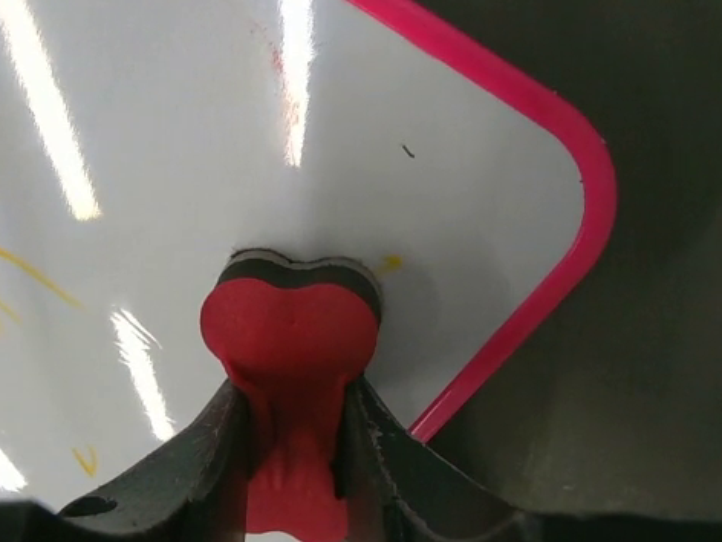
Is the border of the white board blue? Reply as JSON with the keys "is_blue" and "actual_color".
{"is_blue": false, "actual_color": "pink"}
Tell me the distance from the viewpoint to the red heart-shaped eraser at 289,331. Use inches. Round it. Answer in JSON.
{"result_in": 5}
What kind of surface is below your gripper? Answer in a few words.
A glossy whiteboard with a coloured rim
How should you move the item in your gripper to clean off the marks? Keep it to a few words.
Keep its felt side flat and wipe gently
